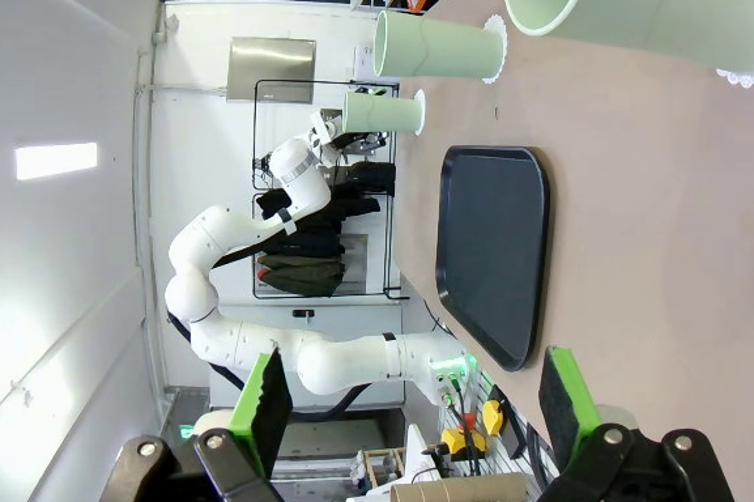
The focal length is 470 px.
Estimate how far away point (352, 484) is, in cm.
358.3
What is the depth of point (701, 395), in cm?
27.1
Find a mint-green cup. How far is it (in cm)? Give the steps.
Pixel: (366, 113)
Edges: (383, 96), (383, 131)
Size in pixels = 131 - 96 = 35 px
Real size ≈ 7.2 cm
Distance from the camera = focal length × real size / size in pixels = 470 × 7.2 / 35 = 96.7 cm
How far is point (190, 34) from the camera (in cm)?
376.9
